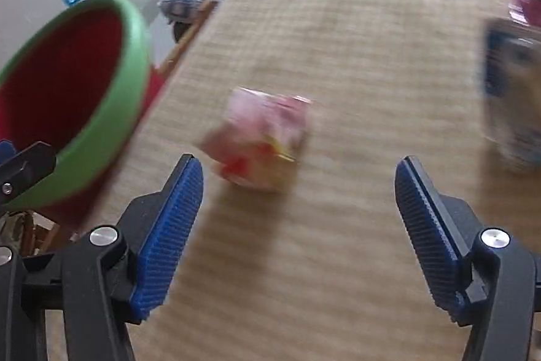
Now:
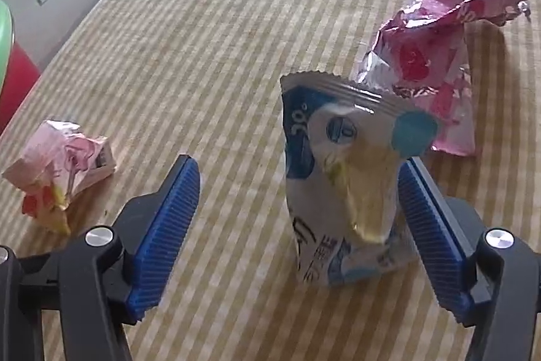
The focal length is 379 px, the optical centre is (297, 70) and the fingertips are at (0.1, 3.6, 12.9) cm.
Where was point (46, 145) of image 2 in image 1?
[250, 108]
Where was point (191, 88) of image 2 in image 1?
[363, 56]
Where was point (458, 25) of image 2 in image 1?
out of view
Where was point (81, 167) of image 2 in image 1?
[297, 123]
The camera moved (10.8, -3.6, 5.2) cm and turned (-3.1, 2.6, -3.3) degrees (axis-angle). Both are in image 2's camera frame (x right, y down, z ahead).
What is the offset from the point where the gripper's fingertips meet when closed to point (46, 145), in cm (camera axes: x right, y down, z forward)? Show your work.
In image 1: (250, 108)
Lens distortion: too large to triangulate
Depth by eye ≈ 18.5 cm
Right of the camera ≈ -14.8 cm
Down from the camera ≈ 4.4 cm
From the fingertips = (right, down, depth) - fingertips = (-14.8, 4.4, 18.5) - (0.1, 3.6, 12.9) = (-14.9, 0.8, 5.6) cm
Would the fingertips close on that exact spot? no
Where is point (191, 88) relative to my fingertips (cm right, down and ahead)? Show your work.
In image 1: (363, 56)
Lens distortion: small
With the camera's turn undone = (363, 56) rotated by (3.1, -2.6, 3.3) degrees = (347, 39)
Disparity in x = 347 - 191 = 156 px
Pixels from centre = 347 - 297 = 50 px
Depth = (focal length * move right - pixels from centre * move ahead) / disparity = (379 * 10.8 - 50 * 5.2) / 156 = (4093.2 - 260) / 156 = 3833.2 / 156 = 24.6 cm
Right of the camera ≈ -7.1 cm
Down from the camera ≈ 1.2 cm
From the fingertips = (right, down, depth) - fingertips = (-7.1, 1.2, 24.6) - (0.1, 3.6, 12.9) = (-7.2, -2.4, 11.7) cm
Would the fingertips close on that exact spot? no
